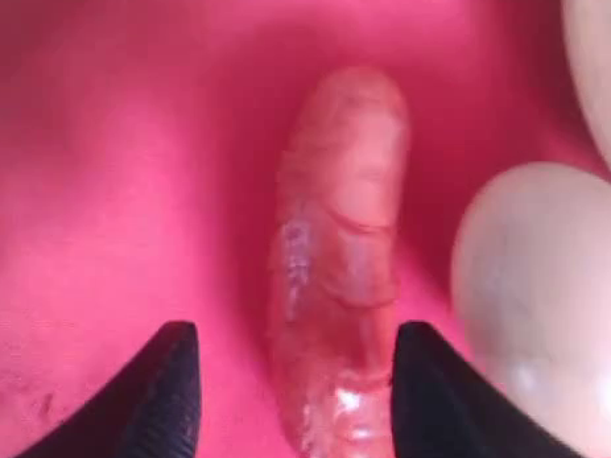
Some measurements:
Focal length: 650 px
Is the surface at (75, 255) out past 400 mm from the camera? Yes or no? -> no
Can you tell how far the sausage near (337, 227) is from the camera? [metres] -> 0.137 m
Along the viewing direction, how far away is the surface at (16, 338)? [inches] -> 6.5 in
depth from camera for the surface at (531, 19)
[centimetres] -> 14.5 cm
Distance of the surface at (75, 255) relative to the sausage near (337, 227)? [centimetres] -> 6.9 cm
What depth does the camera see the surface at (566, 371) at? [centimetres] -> 11.9 cm
